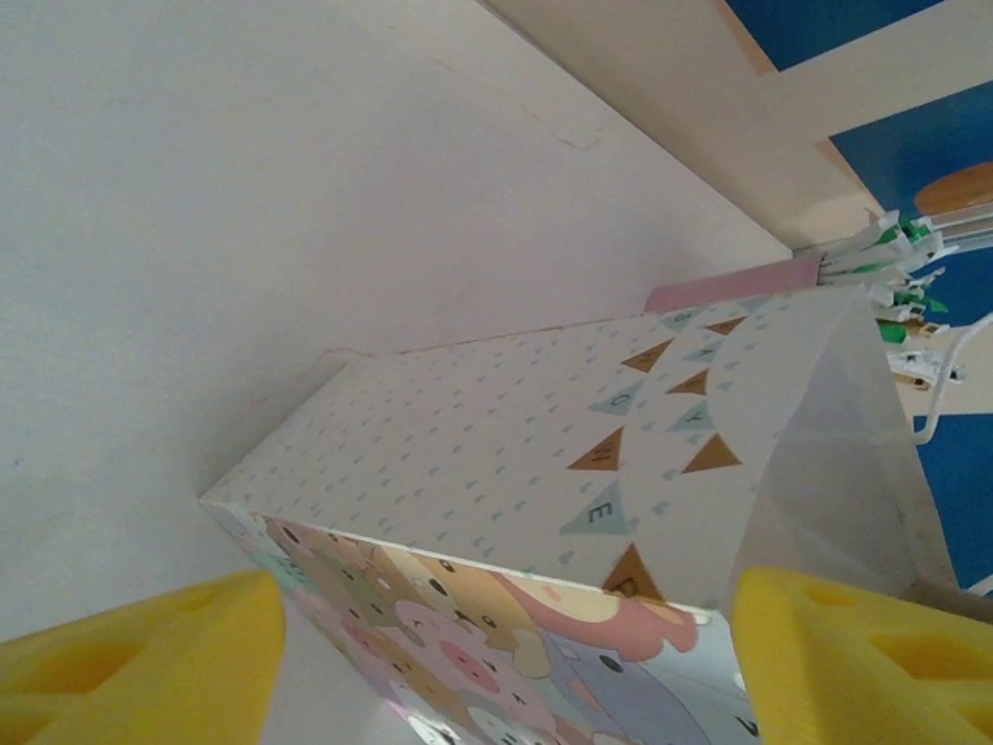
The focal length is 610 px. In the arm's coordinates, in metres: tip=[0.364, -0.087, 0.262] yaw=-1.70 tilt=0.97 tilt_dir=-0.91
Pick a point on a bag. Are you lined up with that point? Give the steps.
Bag: pixel (543, 466)
Going straight down, the gripper lands at: (111, 527)
Gap right in the image ≈ 0.049 m
Gap up in the image ≈ 0.021 m
Image right, in the arm's axes = (cos(yaw), sin(yaw)) = (cos(-1.70), sin(-1.70)) = (-0.129, -0.992)
Image up, in the arm's axes = (-sin(yaw), cos(yaw)) = (0.992, -0.129)
Move = gap right × image right + gap up × image up = 0.049 × (-0.129, -0.992) + 0.021 × (0.992, -0.129) = (0.015, -0.051) m
New position = tip + move = (0.364, -0.087) + (0.015, -0.051) = (0.379, -0.138) m
Distance to move = √(0.015² + (-0.051)²) = 0.053 m
Lined up (within 0.02 m)? 0.053 ≥ 0.02, so no
